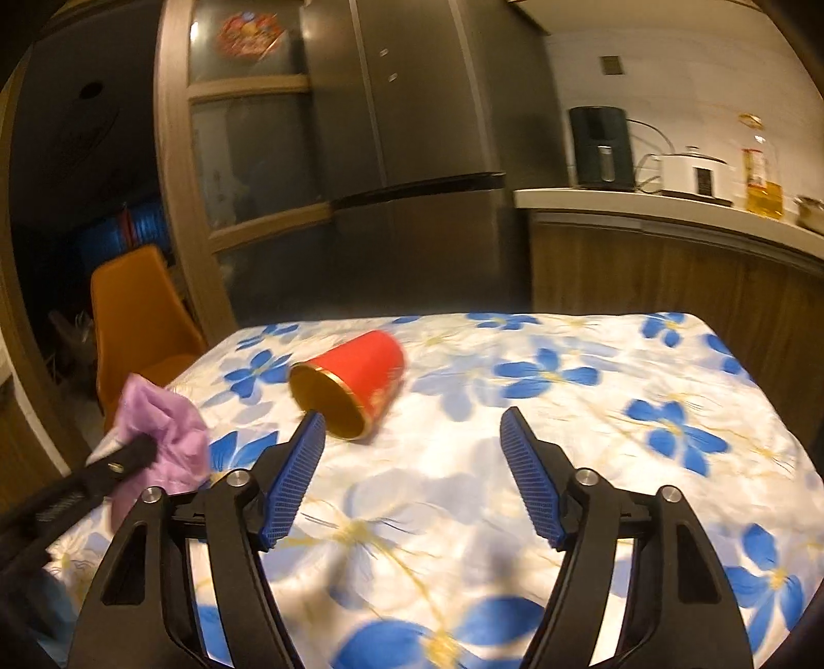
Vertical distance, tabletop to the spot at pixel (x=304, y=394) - 2.9 cm
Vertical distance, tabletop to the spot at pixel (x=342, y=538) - 0.0 cm
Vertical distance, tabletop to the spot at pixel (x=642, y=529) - 8.5 cm
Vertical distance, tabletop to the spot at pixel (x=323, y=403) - 2.0 cm
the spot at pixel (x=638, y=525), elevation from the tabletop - 8.6 cm
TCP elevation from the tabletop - 7.8 cm
